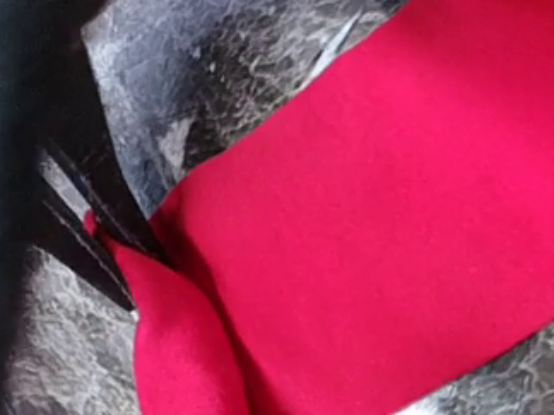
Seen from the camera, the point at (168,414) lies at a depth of 13.0 cm.
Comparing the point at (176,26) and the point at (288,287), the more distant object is the point at (176,26).
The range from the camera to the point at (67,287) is 19.2 cm.
